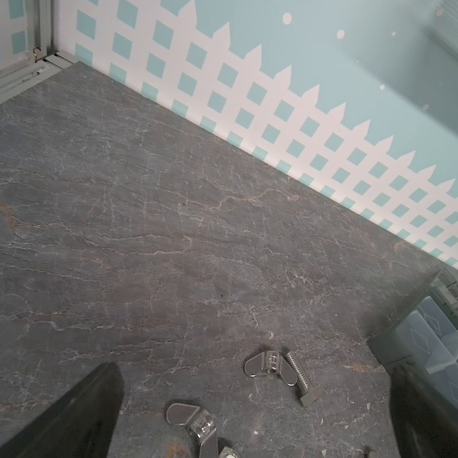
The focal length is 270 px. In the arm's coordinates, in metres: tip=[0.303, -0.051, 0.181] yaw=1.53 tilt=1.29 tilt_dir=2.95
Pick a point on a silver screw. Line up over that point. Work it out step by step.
Silver screw: at (310, 391)
Spot straight below the gripper: (140, 456)
Offset right in the picture: about 0.160 m
Offset up in the picture: about 0.058 m
Picture right, in the arm's axes = (cos(yaw), sin(yaw)) = (cos(1.53), sin(1.53)) = (0.041, 0.999)
Picture up, in the arm's axes = (-sin(yaw), cos(yaw)) = (-0.999, 0.041)
Move = offset right * picture right + offset up * picture up = 0.160 * (0.041, 0.999) + 0.058 * (-0.999, 0.041) = (-0.051, 0.162) m
New position = tip + move = (0.303, -0.051) + (-0.051, 0.162) = (0.252, 0.111) m
Length of the move = sqrt((-0.051)^2 + 0.162^2) = 0.170 m
Lined up to begin with (within 0.02 m)? 0.170 >= 0.02, so no
